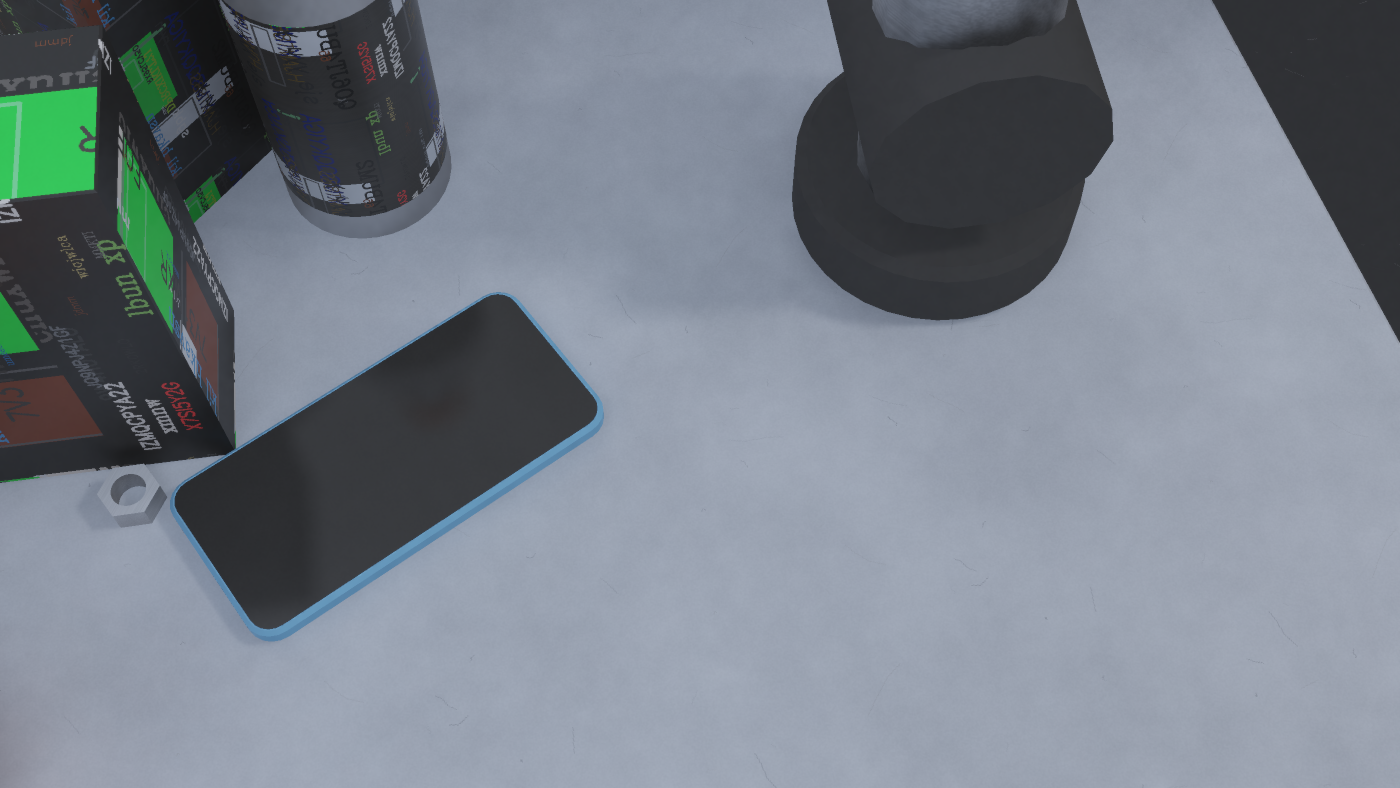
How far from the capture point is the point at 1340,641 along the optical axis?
1.959 ft

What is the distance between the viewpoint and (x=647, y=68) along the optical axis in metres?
0.72

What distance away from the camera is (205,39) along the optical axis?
2.049ft

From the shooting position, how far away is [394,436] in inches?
24.65

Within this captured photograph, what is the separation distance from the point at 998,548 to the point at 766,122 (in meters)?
0.20

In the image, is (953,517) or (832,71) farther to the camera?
(832,71)

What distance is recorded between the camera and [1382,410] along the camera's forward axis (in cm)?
64.0

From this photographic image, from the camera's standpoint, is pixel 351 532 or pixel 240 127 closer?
pixel 351 532

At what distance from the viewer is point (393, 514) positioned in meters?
0.61

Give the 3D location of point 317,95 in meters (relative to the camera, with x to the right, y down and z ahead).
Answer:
(-0.133, -0.104, 0.598)

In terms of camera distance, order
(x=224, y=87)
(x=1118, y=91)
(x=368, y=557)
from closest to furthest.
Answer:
(x=368, y=557) → (x=224, y=87) → (x=1118, y=91)

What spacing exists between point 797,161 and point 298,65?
0.19 metres

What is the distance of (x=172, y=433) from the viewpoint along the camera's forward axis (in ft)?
2.01

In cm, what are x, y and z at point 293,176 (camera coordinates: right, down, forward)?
(-15.4, -8.2, 65.3)

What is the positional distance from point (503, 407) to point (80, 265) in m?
0.17

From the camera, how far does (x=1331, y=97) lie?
174.3 cm

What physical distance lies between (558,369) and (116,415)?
0.16 meters

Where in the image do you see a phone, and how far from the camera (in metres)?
[384,464], 0.621 metres
